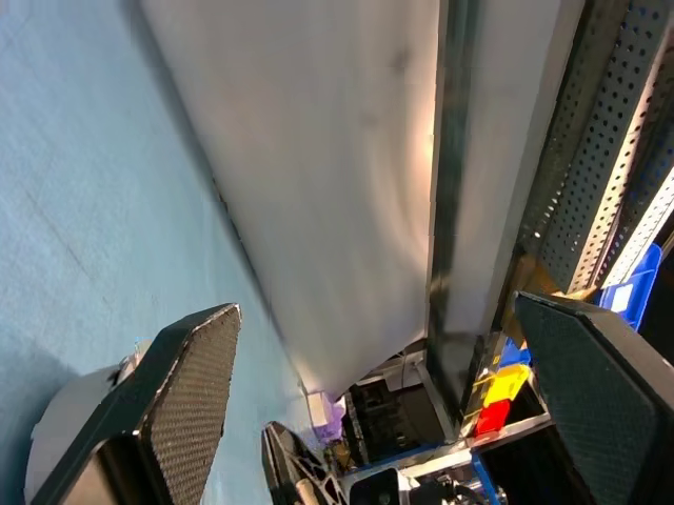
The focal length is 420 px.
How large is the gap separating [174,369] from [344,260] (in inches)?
28.22

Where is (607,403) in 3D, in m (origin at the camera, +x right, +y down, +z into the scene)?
(0.047, 0.026, 0.072)

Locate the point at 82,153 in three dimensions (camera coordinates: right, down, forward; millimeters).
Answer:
(-144, -58, 231)

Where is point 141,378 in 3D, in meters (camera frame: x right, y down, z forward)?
(-0.033, 0.021, 0.069)

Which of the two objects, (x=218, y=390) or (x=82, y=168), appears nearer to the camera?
(x=218, y=390)

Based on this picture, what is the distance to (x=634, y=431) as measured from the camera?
0.07 meters

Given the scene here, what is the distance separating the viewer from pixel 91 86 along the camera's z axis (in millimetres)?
256

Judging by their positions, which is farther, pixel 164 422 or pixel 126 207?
pixel 126 207

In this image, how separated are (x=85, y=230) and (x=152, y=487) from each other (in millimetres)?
197

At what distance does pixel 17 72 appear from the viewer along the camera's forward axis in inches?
7.49

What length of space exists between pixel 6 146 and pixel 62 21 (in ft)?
0.37

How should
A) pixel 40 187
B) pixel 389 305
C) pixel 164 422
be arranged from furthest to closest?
pixel 389 305 → pixel 40 187 → pixel 164 422

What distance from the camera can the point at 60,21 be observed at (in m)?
0.24

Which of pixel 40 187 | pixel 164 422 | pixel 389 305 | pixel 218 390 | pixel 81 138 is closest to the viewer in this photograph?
pixel 164 422

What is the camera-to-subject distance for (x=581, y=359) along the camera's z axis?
7.8 centimetres

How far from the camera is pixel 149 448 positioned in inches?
2.36

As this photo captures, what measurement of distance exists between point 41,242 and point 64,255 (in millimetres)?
16

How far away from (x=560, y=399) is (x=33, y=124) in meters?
0.24

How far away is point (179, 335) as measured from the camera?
0.08 metres

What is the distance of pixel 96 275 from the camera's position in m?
0.22

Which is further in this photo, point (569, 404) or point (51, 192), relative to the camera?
point (51, 192)

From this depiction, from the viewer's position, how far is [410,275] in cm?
86.3

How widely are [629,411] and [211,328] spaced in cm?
7.7
